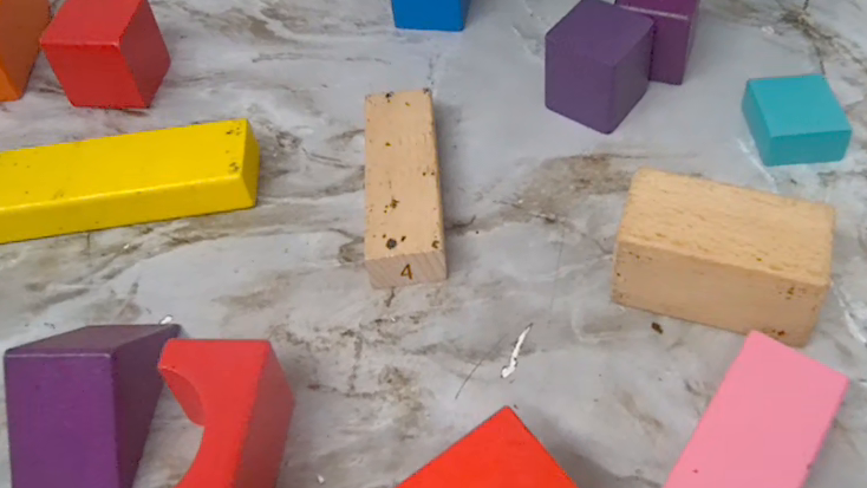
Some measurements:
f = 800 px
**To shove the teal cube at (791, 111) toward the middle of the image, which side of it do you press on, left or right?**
right

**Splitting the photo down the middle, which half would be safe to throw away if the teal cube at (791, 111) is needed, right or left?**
left

